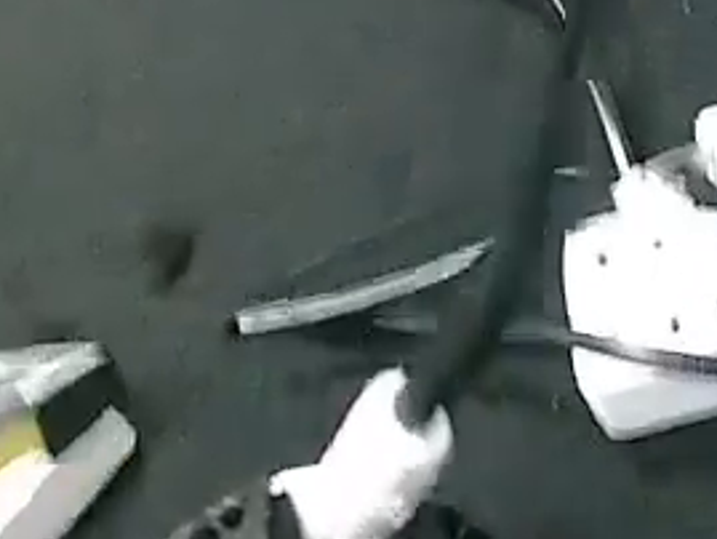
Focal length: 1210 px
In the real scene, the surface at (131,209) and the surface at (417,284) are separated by 11.6 cm, point to point.
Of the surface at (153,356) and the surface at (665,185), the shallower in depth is the surface at (665,185).
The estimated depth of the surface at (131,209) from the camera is 36.9 cm.
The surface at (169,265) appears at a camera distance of 34.4 cm.
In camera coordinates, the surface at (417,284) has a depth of 29.0 cm.
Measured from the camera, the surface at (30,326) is 35.9 cm away.
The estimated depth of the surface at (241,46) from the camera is 39.3 cm.
